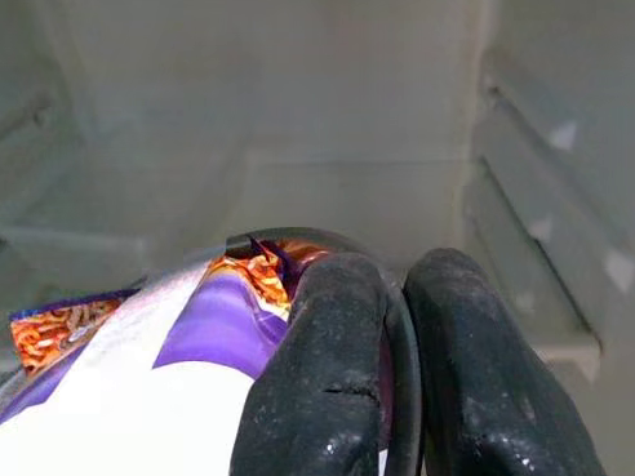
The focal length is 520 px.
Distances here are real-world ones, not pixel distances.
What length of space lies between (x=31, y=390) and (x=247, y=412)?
0.284 ft

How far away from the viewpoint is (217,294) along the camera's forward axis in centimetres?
12.2

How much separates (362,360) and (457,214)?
0.419 m

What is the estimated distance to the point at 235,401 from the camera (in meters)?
0.098

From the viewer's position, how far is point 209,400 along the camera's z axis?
98mm

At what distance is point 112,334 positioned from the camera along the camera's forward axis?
0.128m

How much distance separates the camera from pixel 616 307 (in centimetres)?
22.9

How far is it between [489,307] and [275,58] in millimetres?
368

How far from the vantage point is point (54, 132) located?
41.9cm

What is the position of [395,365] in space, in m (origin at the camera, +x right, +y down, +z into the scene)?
(0.012, 0.020, 0.079)

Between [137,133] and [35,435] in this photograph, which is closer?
[35,435]

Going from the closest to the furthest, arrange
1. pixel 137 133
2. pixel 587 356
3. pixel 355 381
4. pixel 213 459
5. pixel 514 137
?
pixel 355 381, pixel 213 459, pixel 587 356, pixel 514 137, pixel 137 133

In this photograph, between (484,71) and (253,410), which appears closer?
(253,410)

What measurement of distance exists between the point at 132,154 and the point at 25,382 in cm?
33.3

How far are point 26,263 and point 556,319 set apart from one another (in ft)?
1.161

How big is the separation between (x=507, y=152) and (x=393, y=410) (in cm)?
32.1

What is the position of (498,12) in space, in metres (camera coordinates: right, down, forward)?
(0.128, -0.159, 0.360)

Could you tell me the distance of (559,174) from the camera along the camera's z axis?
0.922 feet

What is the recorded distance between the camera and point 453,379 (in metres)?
0.063

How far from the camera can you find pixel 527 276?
326 millimetres

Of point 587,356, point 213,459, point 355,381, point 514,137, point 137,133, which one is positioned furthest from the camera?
point 137,133

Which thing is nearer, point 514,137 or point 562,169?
point 562,169

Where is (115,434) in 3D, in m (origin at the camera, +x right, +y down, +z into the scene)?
(-0.038, 0.037, 0.100)
